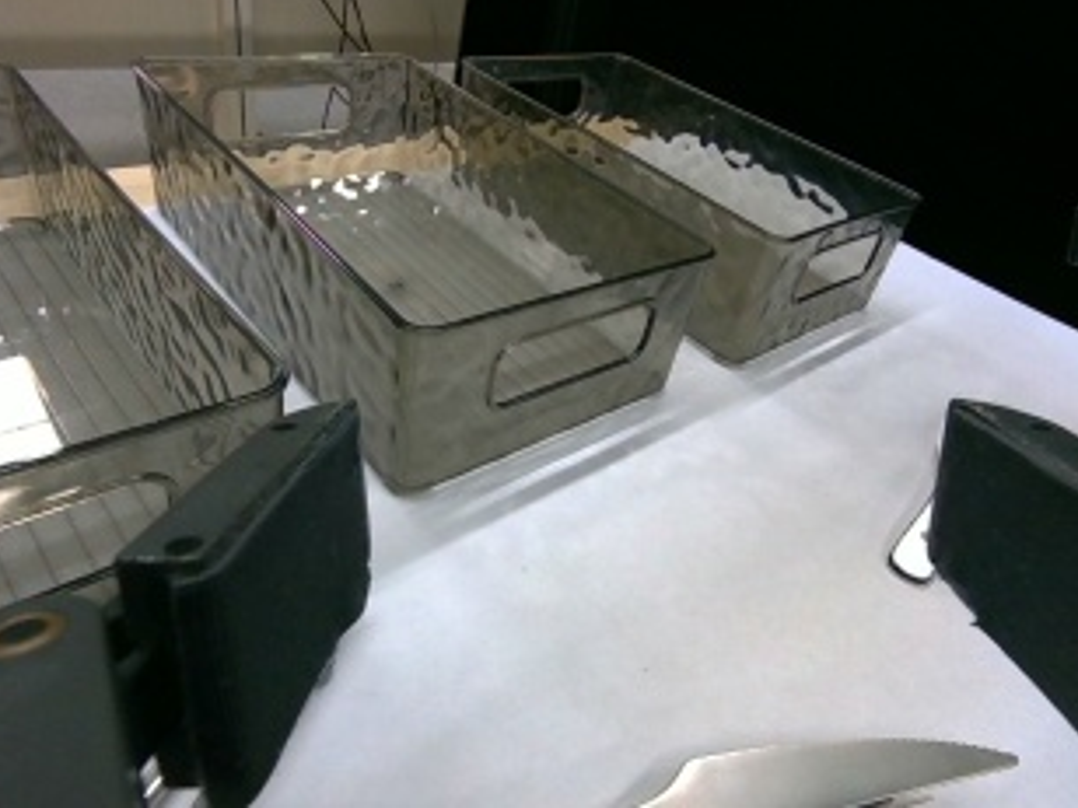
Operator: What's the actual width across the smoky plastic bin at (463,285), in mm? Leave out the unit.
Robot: 266
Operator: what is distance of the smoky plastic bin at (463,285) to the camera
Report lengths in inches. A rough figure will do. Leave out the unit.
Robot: 16
